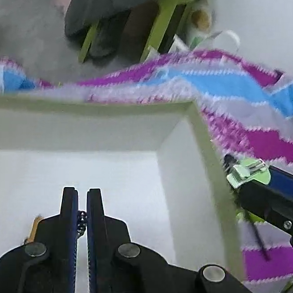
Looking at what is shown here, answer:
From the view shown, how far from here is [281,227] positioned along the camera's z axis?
0.136 meters

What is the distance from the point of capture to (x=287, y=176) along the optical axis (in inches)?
6.63

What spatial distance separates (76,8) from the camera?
0.844 meters

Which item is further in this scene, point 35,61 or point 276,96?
point 35,61

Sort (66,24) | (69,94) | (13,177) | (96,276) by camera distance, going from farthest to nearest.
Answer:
(66,24)
(69,94)
(13,177)
(96,276)

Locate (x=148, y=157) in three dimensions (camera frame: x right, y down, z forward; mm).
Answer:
(3, 14, 349)

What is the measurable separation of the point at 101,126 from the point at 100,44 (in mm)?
765

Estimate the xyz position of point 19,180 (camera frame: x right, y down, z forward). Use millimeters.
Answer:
(-137, 39, 275)

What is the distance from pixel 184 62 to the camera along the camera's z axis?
50.3 cm

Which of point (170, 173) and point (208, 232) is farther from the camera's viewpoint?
point (170, 173)

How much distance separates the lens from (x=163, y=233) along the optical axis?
30.6cm

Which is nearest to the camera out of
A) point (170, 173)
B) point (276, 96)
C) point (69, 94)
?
point (170, 173)

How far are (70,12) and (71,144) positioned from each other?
76.8 centimetres

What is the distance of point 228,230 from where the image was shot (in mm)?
227

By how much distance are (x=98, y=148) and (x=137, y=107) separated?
0.092 meters

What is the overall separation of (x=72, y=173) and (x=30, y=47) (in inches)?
33.62

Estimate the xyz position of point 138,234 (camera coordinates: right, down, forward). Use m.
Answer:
(-0.006, 0.098, 0.295)

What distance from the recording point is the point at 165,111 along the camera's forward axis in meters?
0.268

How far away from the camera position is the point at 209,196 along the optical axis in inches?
9.98

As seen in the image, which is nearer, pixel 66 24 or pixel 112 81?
pixel 112 81

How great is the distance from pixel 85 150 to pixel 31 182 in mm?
74

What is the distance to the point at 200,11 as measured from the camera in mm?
881

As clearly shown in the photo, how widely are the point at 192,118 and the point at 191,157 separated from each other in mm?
39
